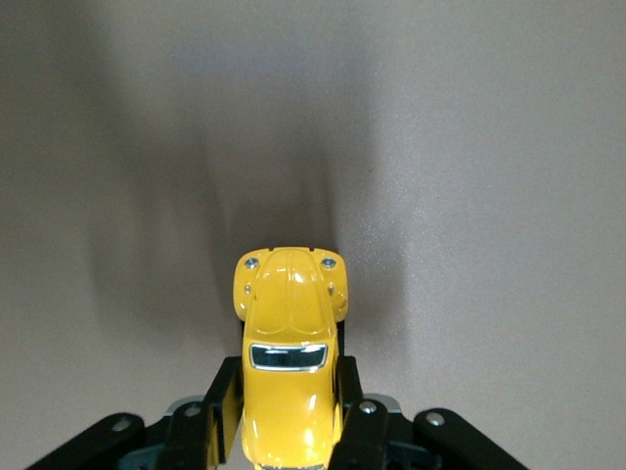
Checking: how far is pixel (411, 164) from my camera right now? Around 16.1cm.
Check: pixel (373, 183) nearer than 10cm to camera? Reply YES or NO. NO.
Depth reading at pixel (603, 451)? Around 18.2cm.
